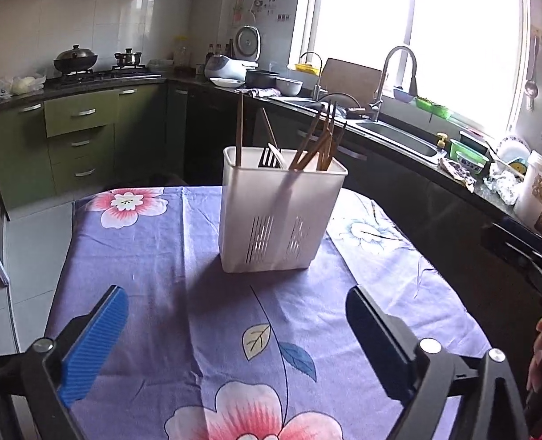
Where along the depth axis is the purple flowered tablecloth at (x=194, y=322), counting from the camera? 28.8 cm or so.
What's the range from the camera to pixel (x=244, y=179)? Estimated at 28.3 cm.
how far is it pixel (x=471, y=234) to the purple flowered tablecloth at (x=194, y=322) Roughly 86.4 cm.
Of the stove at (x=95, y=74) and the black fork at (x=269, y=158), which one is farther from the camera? The stove is more distant.
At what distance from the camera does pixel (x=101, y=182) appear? About 165.0 cm.
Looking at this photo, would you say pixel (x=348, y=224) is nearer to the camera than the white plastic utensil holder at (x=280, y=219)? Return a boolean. false
